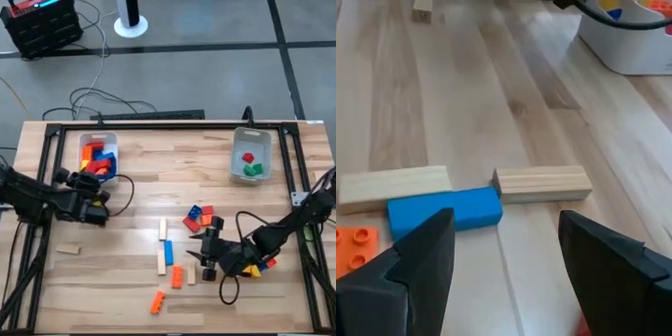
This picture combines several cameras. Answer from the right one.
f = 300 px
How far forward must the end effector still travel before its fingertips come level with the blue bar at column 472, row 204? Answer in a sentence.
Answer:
Looking down the gripper's axis, the fingertips are behind the blue bar at column 472, row 204 by 9.1 cm.
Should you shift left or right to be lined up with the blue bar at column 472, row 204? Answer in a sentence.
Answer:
To bring the tool in line with the blue bar at column 472, row 204, nudge it left.
